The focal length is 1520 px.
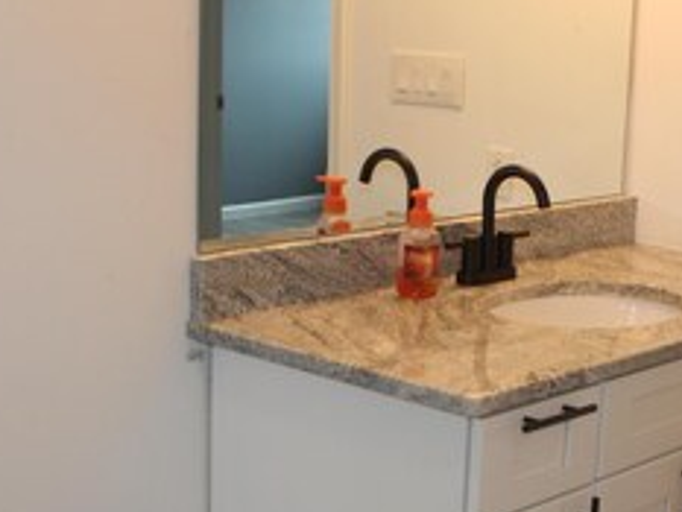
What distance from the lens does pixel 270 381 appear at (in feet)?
7.50

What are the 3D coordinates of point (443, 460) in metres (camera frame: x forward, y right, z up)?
(2.06, 0.14, -0.28)

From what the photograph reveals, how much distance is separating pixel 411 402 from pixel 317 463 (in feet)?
0.75

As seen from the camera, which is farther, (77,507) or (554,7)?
(554,7)

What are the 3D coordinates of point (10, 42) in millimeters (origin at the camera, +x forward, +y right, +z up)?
(2058, -427, 275)

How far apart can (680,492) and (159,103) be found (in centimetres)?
103

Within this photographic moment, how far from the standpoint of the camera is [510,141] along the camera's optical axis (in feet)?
9.89

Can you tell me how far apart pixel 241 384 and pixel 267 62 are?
20.3 inches

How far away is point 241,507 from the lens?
2365mm

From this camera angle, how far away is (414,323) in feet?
7.86

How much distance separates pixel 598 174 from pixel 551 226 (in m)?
0.21

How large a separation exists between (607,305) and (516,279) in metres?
0.18

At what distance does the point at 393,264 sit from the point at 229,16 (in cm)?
54

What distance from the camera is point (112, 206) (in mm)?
2216

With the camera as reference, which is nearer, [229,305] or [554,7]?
[229,305]

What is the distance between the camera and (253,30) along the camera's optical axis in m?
2.42

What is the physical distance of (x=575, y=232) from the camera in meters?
3.02

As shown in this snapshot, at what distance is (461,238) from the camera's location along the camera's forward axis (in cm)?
276

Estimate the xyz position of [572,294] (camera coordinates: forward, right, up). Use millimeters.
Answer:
(2813, 430, -70)

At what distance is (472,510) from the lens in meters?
2.04
